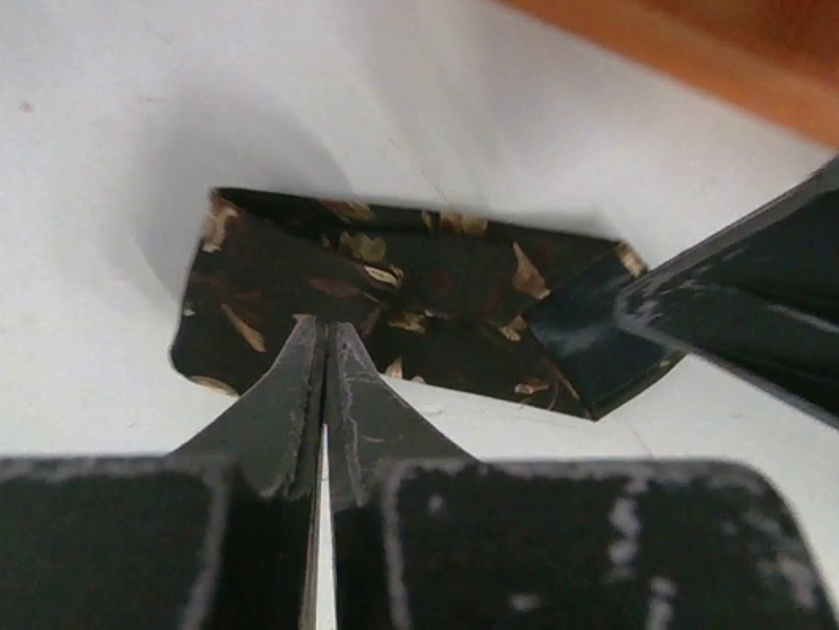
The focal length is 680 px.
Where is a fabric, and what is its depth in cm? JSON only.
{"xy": [471, 295], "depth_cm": 27.8}
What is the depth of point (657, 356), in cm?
28.3
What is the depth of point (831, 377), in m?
0.17
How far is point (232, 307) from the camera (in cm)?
24.1
